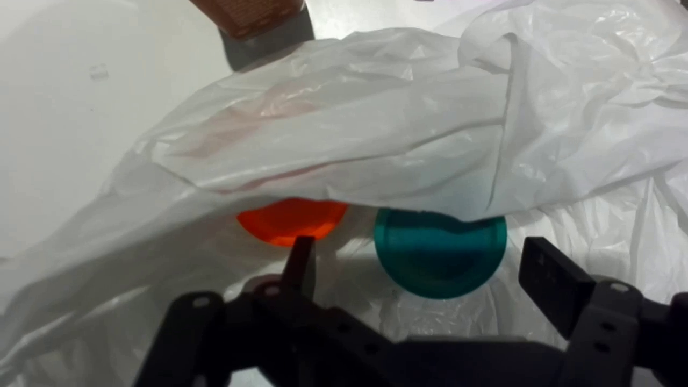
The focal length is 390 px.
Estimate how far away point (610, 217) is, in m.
0.191
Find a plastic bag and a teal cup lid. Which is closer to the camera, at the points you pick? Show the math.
Plastic bag: pixel (514, 120), depth ≈ 13.4 cm
Teal cup lid: pixel (441, 253), depth ≈ 16.1 cm
Compare the depths: 13.4 < 16.1
Answer: plastic bag
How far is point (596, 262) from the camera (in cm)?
19.5
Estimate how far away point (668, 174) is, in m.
0.177
